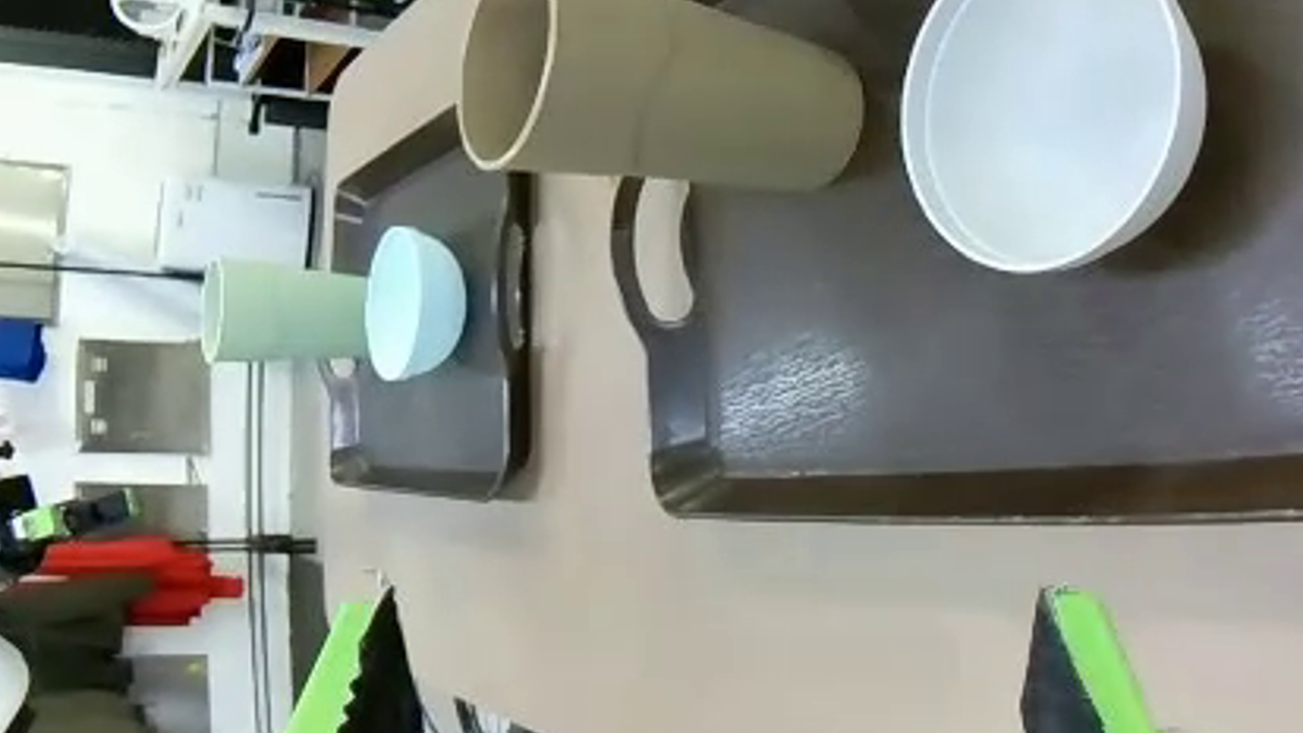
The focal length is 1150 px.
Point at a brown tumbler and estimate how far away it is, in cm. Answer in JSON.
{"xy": [662, 89], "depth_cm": 43.0}
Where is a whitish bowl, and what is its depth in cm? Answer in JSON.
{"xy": [1059, 95], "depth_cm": 38.6}
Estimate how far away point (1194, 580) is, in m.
0.358
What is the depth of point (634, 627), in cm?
63.9
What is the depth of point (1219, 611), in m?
0.349
